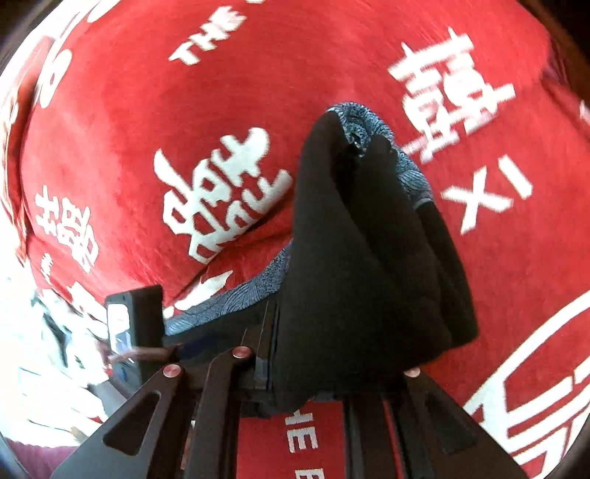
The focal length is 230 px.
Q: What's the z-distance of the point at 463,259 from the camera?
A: About 16.1cm.
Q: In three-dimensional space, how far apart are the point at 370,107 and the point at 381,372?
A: About 21.6cm.
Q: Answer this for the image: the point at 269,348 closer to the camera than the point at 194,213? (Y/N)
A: Y.
